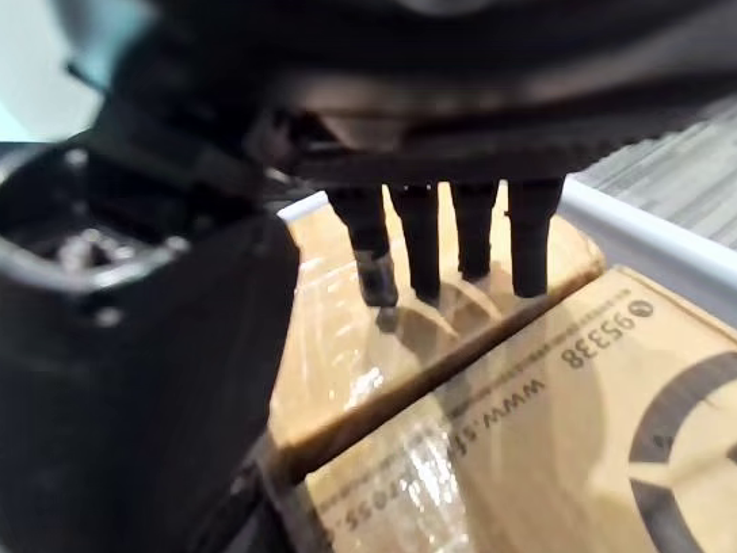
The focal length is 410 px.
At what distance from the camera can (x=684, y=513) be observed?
0.10 meters

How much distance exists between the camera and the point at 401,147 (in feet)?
0.20

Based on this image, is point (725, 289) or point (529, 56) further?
point (725, 289)

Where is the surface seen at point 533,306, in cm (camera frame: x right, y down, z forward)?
(5.8, 1.1, 13.8)

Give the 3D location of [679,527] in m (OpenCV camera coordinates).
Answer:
(0.075, 0.061, 0.094)

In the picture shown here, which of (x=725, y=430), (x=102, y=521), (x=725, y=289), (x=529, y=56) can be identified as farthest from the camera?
(x=725, y=289)

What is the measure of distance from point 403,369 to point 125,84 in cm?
10.7

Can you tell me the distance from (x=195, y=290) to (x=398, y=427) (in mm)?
91

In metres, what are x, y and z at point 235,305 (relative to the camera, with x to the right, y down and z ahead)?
(-0.020, 0.004, 0.065)

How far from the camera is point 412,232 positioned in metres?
0.12

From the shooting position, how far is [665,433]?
0.351 feet

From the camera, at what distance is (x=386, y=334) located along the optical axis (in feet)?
0.48

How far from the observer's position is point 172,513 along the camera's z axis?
0.242 ft

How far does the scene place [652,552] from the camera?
0.09m

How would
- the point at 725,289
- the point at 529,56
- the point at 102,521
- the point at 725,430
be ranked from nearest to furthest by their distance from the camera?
the point at 529,56 < the point at 102,521 < the point at 725,430 < the point at 725,289

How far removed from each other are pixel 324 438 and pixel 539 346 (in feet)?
0.25

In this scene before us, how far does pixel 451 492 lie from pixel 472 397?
0.03 m

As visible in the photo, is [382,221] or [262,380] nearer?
[262,380]

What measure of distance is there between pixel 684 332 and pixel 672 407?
26mm

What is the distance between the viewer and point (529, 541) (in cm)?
10.2

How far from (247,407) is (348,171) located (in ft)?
0.14

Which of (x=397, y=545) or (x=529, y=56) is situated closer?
(x=529, y=56)

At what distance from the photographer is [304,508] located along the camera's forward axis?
0.381ft
